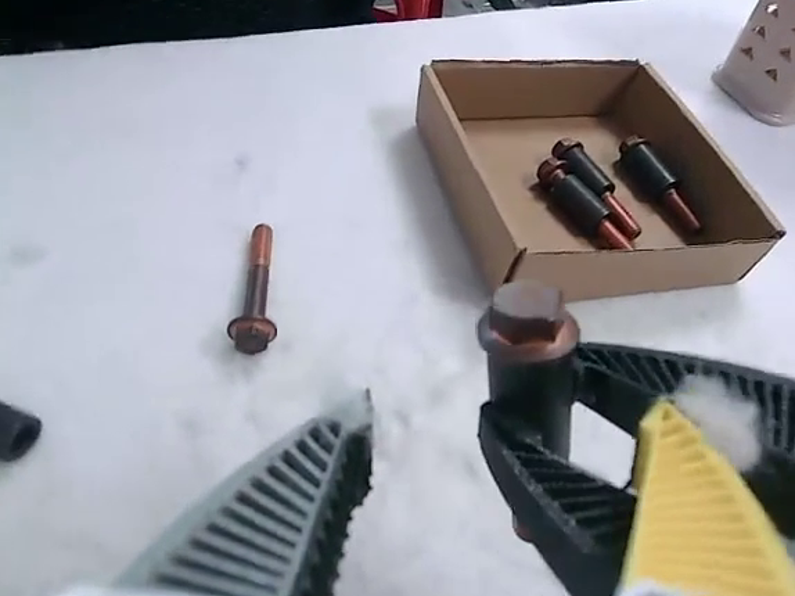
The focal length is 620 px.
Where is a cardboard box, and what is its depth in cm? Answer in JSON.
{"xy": [632, 266], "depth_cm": 30.3}
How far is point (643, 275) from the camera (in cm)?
31.3
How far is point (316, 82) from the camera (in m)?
0.41
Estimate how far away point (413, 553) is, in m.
0.23
